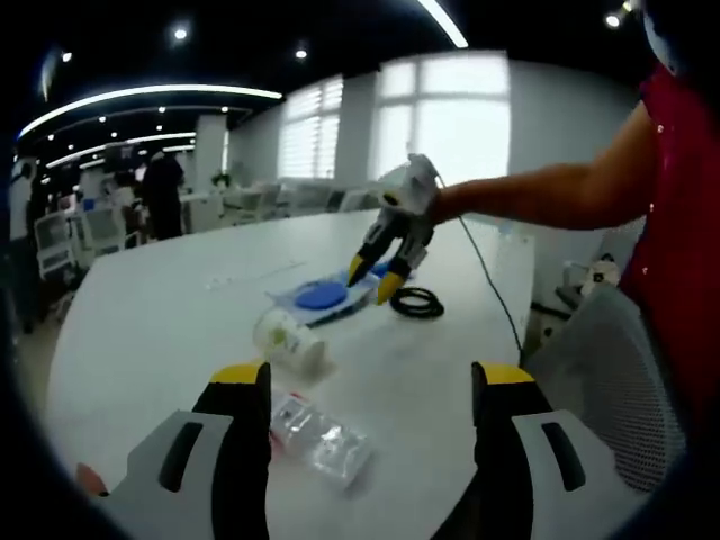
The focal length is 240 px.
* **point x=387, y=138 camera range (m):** 2.7
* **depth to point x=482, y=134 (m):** 2.0
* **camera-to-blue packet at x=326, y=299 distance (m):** 0.4
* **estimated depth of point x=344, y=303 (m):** 0.4
